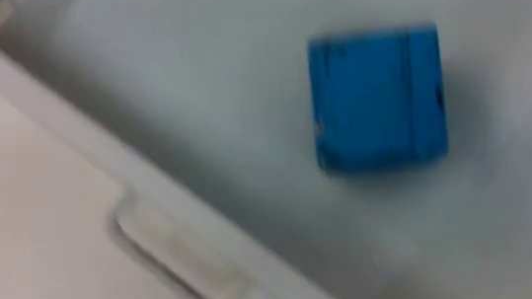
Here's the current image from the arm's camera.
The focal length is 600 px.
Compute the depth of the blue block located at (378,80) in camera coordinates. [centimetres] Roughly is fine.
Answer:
Approx. 23cm
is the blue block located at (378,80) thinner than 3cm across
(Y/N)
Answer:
N
